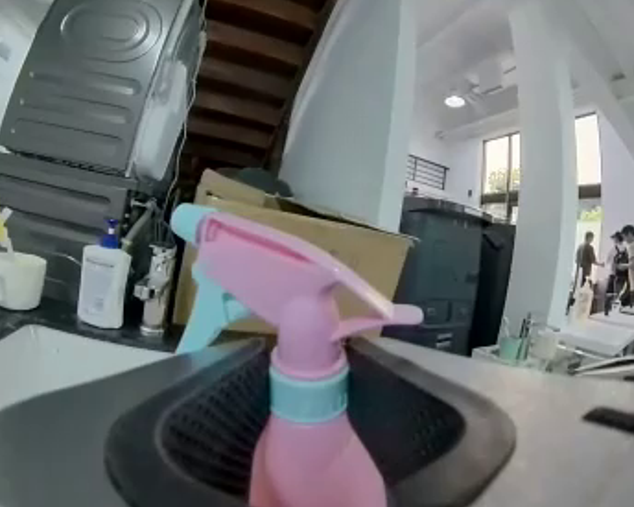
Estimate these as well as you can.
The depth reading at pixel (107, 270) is 0.425 m.
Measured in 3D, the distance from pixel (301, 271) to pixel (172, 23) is 1.019 m.
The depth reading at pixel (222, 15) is 1.321 m.
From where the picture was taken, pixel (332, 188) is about 1.351 m away.
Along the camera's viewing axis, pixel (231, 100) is 1.915 m out.
